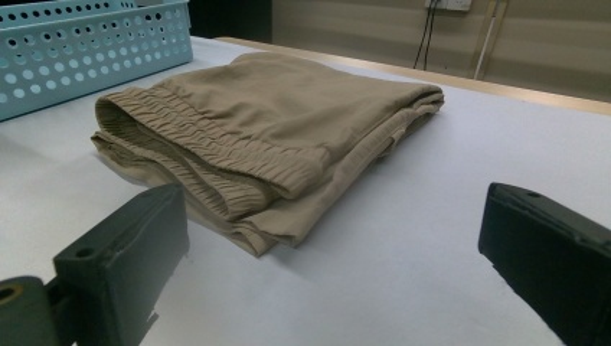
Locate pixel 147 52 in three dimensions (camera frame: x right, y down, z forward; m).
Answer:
(-0.211, -0.161, 0.418)

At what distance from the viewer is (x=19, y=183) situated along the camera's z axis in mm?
241

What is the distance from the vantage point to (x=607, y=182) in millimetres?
233

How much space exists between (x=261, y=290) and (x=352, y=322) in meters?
0.049

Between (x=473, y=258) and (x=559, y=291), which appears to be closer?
(x=559, y=291)

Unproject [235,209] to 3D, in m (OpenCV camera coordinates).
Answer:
(-0.042, 0.022, 0.188)

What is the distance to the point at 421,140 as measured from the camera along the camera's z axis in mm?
286

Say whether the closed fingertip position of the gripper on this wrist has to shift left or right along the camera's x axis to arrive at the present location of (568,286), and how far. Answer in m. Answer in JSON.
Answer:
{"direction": "right", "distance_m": 0.047}

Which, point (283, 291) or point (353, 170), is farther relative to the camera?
point (353, 170)

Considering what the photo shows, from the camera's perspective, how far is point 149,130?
0.249 metres

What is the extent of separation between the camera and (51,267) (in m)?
0.178

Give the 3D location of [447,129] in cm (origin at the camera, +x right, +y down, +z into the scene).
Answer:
(13.7, -4.2, 30.1)

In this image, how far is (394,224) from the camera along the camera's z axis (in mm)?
202

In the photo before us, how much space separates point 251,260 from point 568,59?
1.478m

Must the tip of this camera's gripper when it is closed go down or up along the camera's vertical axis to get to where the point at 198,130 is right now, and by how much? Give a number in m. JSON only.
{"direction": "up", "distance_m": 0.039}

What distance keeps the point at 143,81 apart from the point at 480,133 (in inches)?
16.13

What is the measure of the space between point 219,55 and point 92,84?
0.194 meters

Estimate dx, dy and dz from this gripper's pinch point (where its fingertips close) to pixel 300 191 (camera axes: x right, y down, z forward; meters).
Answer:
(-0.012, 0.005, 0.078)

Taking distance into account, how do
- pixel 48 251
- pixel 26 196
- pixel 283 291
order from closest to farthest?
pixel 283 291 < pixel 48 251 < pixel 26 196

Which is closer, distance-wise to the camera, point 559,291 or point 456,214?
point 559,291

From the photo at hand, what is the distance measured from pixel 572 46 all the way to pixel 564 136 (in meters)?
1.191

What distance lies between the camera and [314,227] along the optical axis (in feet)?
0.661

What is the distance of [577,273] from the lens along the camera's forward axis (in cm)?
6.4

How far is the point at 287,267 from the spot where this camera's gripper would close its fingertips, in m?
0.082

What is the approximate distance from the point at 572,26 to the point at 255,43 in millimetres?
1172

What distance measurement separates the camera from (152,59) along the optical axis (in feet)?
1.402

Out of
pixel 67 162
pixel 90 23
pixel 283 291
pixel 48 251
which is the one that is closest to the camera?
pixel 283 291
